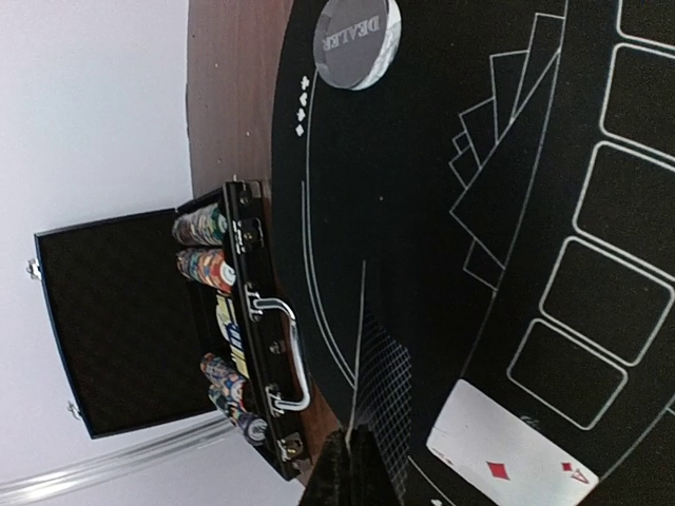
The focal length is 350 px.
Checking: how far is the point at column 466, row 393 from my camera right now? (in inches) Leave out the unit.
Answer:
6.3
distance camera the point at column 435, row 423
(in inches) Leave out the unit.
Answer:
7.0
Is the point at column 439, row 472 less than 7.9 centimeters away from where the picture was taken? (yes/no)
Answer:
No.
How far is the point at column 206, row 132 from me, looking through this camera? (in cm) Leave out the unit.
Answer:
38.7
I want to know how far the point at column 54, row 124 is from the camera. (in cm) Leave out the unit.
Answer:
33.6
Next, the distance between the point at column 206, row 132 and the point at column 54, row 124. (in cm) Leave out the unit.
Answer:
22.6
